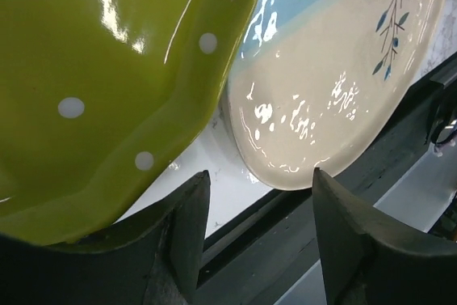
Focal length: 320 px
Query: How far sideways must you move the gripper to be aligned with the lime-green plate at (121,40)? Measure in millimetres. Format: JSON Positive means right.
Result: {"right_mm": -44}
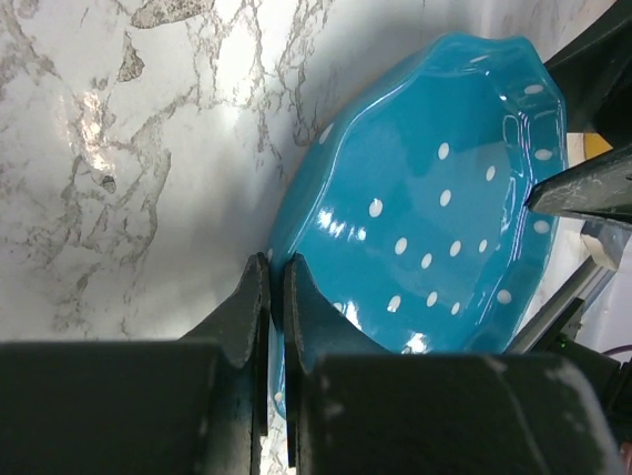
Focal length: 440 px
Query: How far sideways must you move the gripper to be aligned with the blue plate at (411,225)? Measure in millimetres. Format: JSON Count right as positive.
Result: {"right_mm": 60}
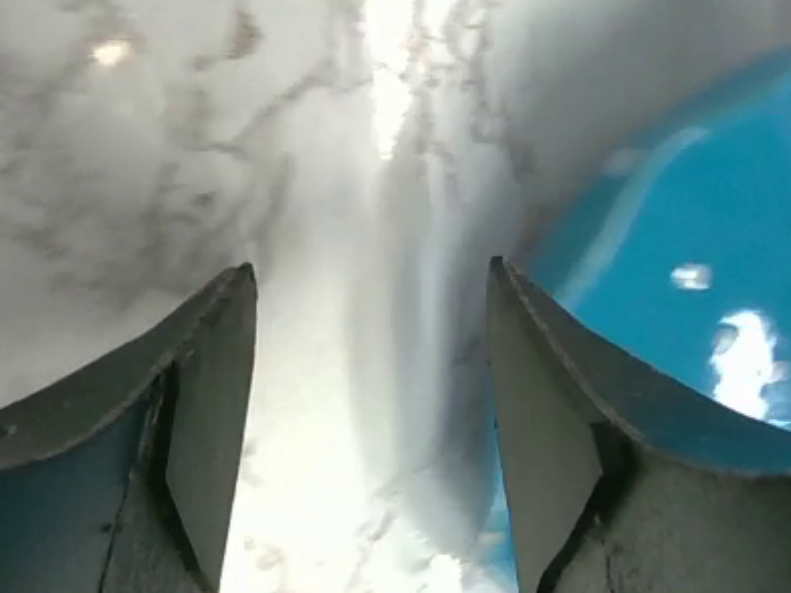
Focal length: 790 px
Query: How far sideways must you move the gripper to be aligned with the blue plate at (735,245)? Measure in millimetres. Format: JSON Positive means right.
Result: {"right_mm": 101}
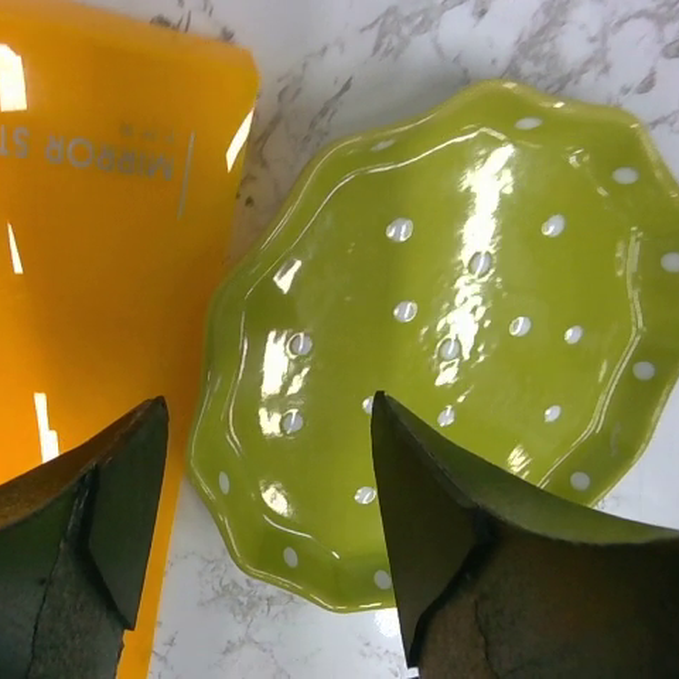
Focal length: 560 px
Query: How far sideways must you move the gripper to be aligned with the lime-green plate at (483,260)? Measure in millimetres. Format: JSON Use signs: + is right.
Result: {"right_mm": 73}
